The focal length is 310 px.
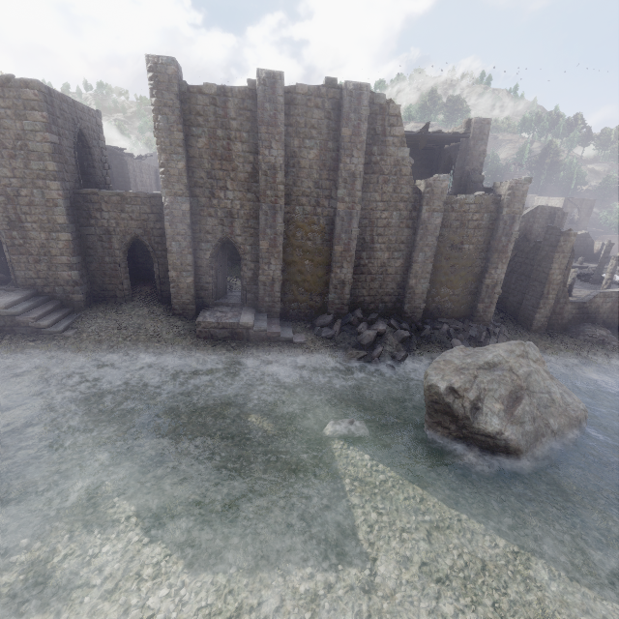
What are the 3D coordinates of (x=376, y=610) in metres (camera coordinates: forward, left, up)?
(7.17, -1.56, -6.98)

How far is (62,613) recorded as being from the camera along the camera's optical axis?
6582 millimetres

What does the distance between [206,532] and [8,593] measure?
13.6 ft

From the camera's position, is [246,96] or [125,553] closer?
[125,553]

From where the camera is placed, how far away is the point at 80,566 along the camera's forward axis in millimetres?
7402

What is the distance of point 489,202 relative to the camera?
1845cm

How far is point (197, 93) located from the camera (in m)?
15.0

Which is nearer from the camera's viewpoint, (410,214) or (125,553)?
(125,553)

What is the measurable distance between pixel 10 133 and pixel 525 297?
31653mm

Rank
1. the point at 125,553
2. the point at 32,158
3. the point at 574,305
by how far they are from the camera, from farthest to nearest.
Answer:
the point at 574,305
the point at 32,158
the point at 125,553

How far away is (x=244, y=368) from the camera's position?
1535 centimetres

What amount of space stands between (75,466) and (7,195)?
13932 millimetres

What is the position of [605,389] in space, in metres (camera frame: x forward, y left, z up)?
(17.73, -16.99, -4.57)

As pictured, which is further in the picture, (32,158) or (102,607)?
(32,158)

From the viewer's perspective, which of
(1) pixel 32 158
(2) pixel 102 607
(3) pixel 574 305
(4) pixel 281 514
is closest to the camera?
(2) pixel 102 607

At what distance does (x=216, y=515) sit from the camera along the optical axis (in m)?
8.88

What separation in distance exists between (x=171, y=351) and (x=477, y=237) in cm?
1894

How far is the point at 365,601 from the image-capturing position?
7.32 meters

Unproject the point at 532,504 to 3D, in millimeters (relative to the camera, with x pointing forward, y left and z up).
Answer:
(10312, -7428, -6494)

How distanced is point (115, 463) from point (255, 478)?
4566mm

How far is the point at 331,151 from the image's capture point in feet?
54.3

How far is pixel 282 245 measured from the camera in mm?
17906

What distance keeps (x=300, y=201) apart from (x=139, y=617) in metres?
16.8
